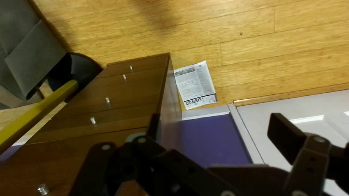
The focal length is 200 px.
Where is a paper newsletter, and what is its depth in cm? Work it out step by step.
Position in the image: (195, 85)
Endpoints: (188, 66), (201, 106)
Apparent size = sqrt((201 - 188)^2 + (106 - 66)^2) = 42 px
Actual size ≈ 27.9 cm
Depth = focal length * actual size / apparent size = 200 * 27.9 / 42 = 132.9 cm
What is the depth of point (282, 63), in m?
1.196
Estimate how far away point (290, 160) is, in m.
0.129
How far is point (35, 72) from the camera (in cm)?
103.6
